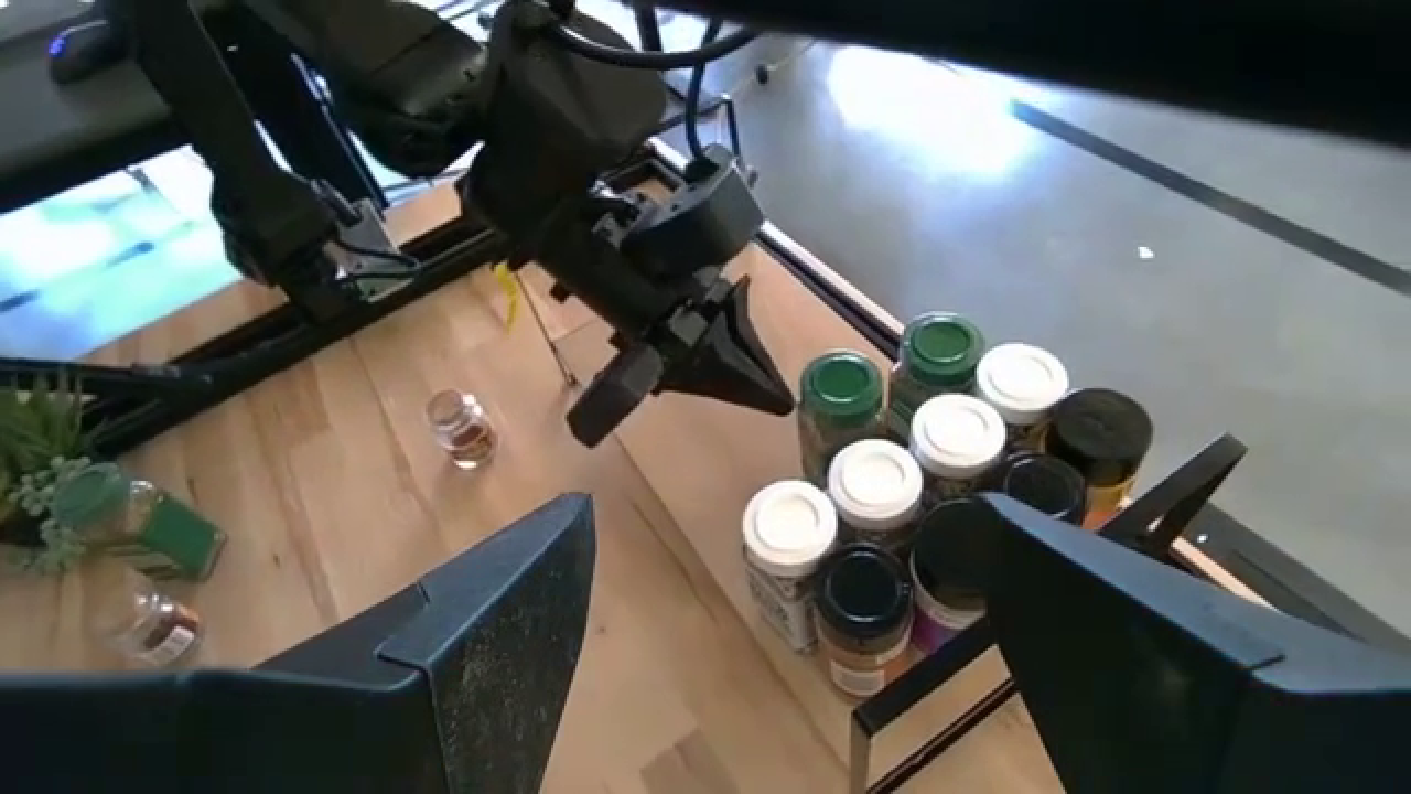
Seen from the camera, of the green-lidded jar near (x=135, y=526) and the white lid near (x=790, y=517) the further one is the green-lidded jar.
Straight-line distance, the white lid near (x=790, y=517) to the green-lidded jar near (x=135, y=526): 475 millimetres.
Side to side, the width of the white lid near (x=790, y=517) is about 43 millimetres.
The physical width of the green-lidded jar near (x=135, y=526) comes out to 59 millimetres.
